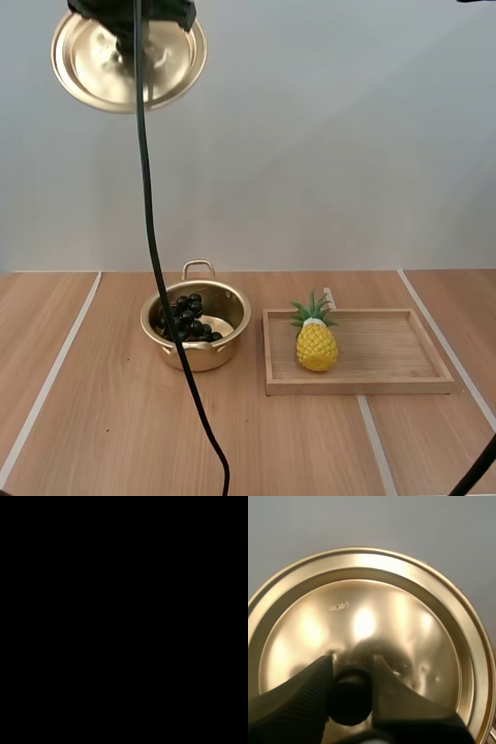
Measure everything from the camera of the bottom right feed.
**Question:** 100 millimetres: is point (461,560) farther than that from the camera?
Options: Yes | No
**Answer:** Yes

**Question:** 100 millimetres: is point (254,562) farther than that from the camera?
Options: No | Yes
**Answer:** Yes

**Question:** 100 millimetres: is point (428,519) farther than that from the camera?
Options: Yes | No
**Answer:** Yes

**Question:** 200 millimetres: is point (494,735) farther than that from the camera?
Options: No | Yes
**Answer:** Yes

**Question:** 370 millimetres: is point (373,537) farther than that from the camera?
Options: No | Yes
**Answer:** No

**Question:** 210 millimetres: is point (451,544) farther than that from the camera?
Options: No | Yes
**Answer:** Yes

